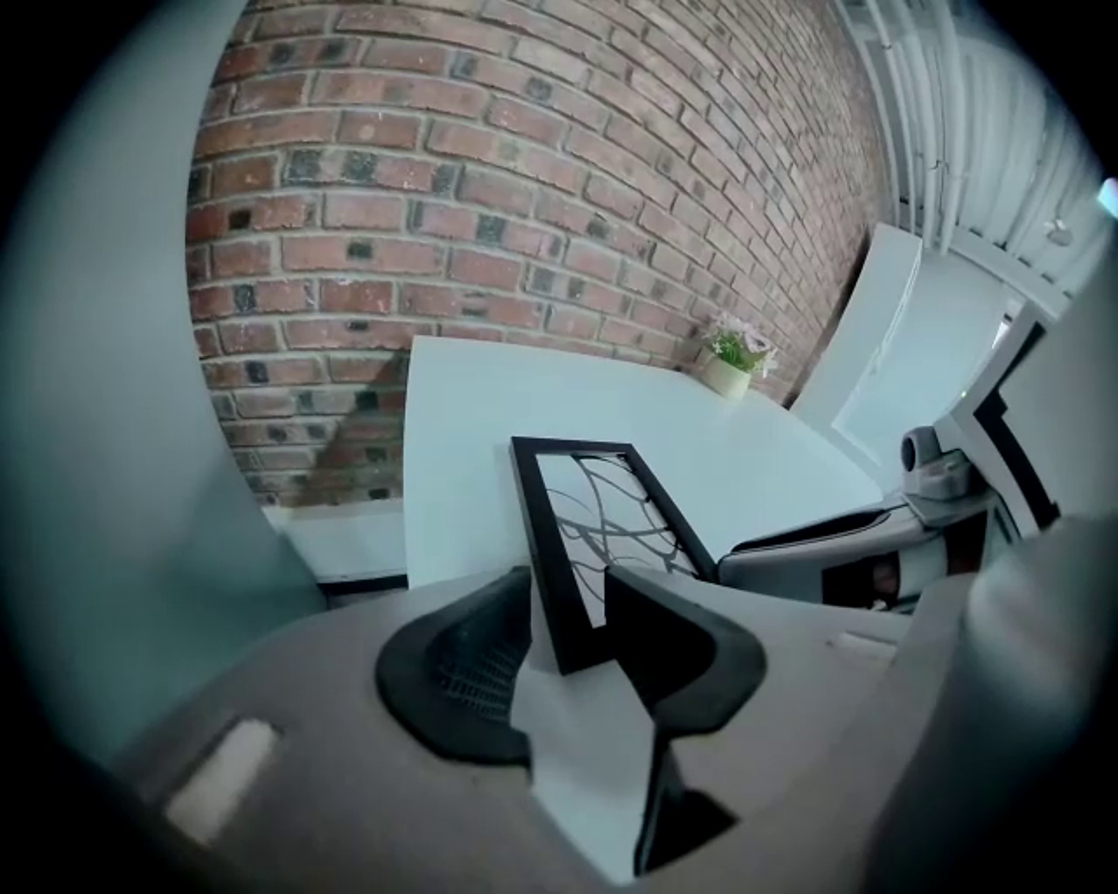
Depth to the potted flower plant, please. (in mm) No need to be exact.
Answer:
It's 559 mm away.
